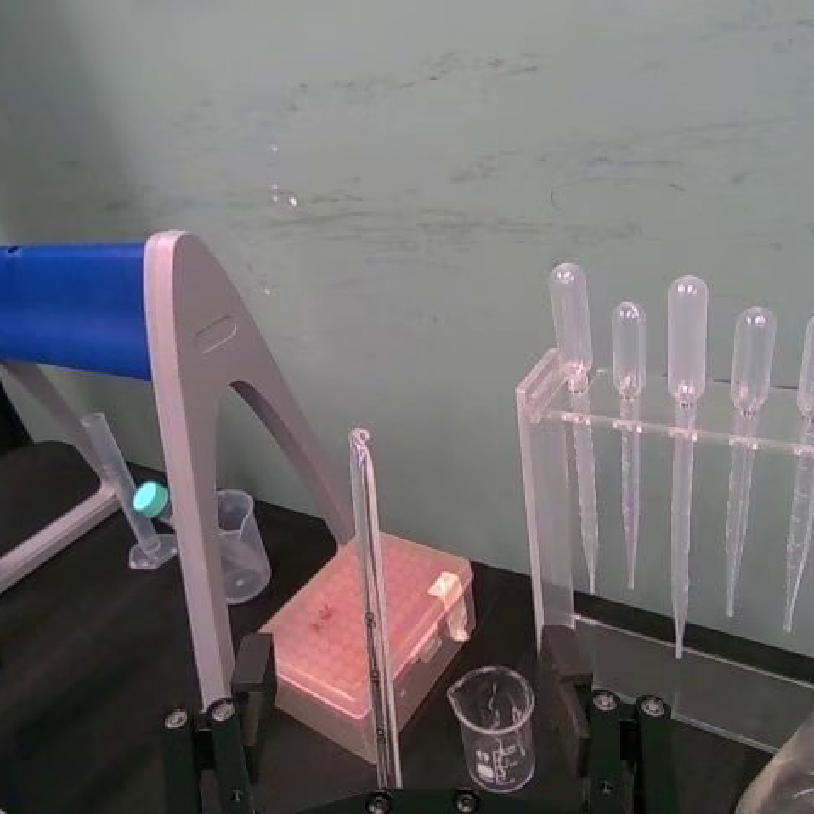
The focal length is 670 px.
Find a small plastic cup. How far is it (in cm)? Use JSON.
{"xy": [491, 699], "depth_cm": 34.1}
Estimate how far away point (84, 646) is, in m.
0.484
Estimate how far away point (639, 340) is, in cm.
28.1
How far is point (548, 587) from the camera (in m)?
0.359
